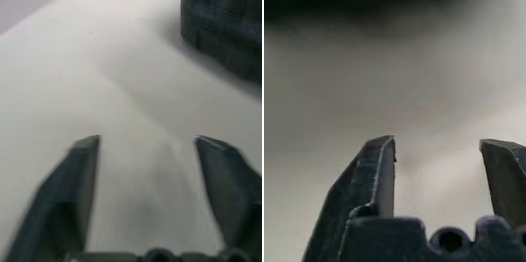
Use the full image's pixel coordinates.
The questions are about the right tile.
From the viewpoint of this shot, is point (376, 184) under 200 millimeters away? Write 1 for yes and 0 for no. Answer: 1
How much more distant than point (343, 188) is point (495, 199)? Answer: Around 21 millimeters
Tell me which of point (388, 244) and point (364, 161) is more distant from the lens. Answer: Point (364, 161)
What is the true 3D distance from point (376, 184) to point (343, 188)? Answer: Around 8 millimeters
closer one? point (521, 205) / point (495, 200) Answer: Point (521, 205)
